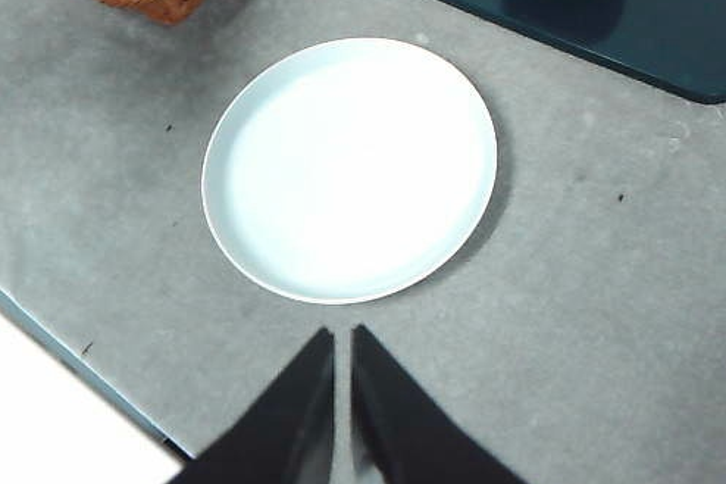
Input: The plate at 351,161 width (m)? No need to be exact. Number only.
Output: 0.18
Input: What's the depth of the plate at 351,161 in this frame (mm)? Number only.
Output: 424
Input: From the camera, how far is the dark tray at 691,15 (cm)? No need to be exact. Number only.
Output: 42
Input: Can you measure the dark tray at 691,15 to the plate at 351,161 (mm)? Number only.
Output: 232
